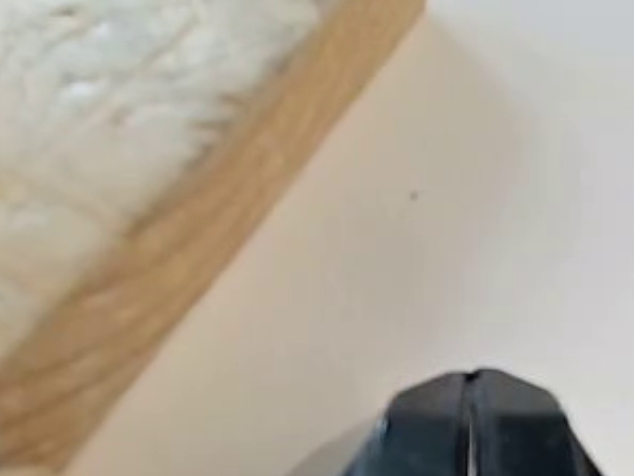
Seen from the camera, the board located at 41,65 lies at a depth of 10.9 cm.
The distance from the camera to pixel 496,127 is 14.5 cm.
Pixel 244,312 has a depth from the camera of 11.1 cm.
